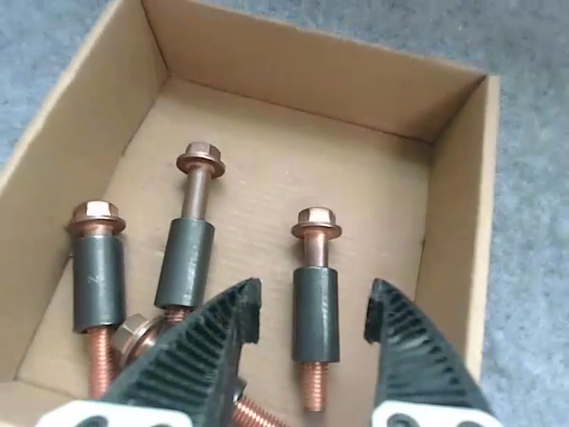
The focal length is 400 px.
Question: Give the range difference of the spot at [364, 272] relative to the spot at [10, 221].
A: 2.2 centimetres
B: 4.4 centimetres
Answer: B

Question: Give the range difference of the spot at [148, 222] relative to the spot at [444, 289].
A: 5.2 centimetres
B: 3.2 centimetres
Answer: B

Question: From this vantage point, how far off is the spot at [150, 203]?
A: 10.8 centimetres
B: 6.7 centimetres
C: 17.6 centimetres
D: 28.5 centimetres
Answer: C

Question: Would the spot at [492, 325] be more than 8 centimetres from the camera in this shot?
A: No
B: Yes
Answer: B

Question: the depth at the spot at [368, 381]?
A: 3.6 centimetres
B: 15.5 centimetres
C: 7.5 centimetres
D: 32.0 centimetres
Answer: B

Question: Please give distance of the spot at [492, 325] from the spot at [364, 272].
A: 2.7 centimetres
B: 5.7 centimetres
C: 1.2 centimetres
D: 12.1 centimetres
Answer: B

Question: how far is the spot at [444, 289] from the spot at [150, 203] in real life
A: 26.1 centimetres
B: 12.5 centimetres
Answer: B

